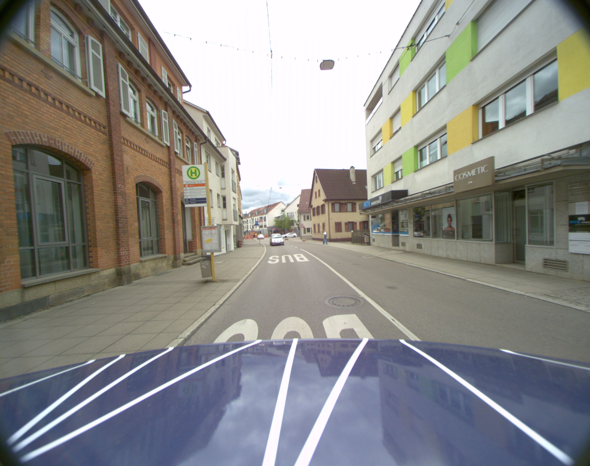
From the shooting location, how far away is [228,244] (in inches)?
822

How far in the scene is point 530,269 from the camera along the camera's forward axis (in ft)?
19.8

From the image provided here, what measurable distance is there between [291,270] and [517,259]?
8098 mm

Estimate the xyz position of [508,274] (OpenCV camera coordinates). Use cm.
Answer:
(653, 119, 638)

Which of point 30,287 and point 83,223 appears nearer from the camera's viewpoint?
point 30,287

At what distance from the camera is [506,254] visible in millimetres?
7075

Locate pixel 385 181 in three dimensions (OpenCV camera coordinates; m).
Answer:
(6.52, -3.94, 15.20)

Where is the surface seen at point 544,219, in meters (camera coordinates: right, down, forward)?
(7.46, -0.49, 6.23)

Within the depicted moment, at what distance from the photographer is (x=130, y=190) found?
7.43m

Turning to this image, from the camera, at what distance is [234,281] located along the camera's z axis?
7.56 m

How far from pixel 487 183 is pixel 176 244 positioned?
483 inches

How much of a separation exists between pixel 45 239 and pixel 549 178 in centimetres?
1224

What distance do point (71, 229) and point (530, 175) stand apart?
476 inches

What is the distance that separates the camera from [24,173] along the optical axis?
180 inches

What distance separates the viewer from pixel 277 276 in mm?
8260

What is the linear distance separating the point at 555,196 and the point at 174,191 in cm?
1376

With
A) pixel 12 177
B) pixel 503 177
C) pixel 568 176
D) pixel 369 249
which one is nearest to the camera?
pixel 12 177

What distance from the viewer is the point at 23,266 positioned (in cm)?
474

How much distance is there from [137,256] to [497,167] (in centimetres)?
1282

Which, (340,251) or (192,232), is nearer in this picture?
(192,232)

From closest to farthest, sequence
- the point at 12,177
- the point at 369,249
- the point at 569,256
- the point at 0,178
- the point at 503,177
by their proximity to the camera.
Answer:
the point at 0,178
the point at 12,177
the point at 569,256
the point at 503,177
the point at 369,249

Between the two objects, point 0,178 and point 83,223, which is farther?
point 83,223

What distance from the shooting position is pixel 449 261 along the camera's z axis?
9.07 meters
